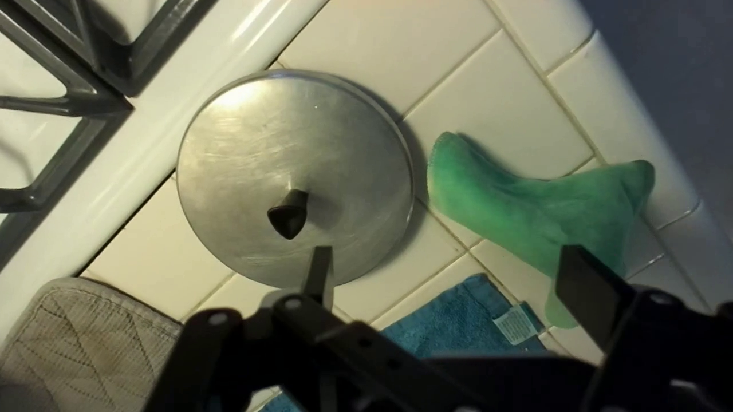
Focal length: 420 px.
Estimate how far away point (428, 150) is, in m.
0.287
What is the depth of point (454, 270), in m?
0.330
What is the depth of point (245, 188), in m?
0.277
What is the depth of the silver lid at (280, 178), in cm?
27.4
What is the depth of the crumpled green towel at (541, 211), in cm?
24.0
